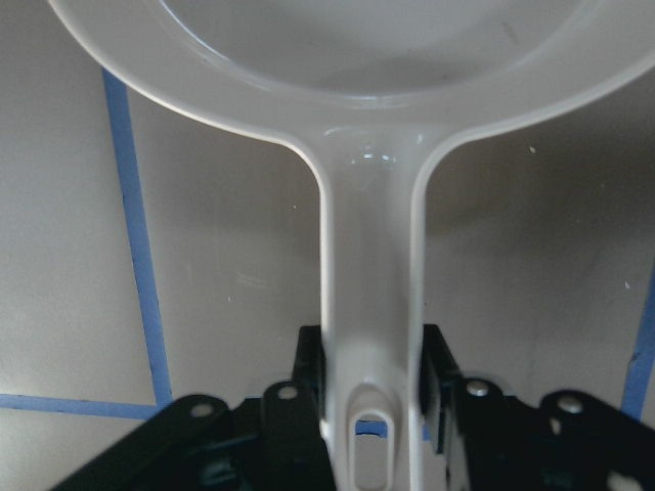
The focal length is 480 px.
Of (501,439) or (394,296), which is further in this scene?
(394,296)

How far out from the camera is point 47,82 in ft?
0.68

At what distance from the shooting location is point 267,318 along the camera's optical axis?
0.23 meters

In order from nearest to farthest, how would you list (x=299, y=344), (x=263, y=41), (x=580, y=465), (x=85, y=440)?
(x=580, y=465), (x=299, y=344), (x=263, y=41), (x=85, y=440)

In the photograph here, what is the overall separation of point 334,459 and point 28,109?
19.7 centimetres

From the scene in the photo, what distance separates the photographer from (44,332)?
0.25 metres

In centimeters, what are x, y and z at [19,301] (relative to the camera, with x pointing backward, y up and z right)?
(-24.6, -3.0, -16.3)

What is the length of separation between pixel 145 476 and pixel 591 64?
0.18 meters

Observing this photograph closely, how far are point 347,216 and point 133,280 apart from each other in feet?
0.44

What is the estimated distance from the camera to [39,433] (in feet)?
0.90

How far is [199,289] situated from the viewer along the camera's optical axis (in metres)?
0.23

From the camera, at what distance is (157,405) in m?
0.26

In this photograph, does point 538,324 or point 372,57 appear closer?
point 372,57

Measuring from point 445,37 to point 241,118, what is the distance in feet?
0.27

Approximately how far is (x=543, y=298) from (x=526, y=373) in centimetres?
4.0

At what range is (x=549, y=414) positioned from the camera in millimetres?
102

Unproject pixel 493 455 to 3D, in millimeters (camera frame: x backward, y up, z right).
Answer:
(-90, -40, 30)

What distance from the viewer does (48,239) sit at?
23.2 cm

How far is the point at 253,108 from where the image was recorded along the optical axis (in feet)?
0.56

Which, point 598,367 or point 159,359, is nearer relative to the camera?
point 598,367

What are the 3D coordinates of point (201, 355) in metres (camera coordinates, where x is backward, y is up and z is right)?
(-0.245, -0.057, -0.069)

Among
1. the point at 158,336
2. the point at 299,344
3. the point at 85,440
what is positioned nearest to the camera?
the point at 299,344

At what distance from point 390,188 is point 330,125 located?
0.03 meters
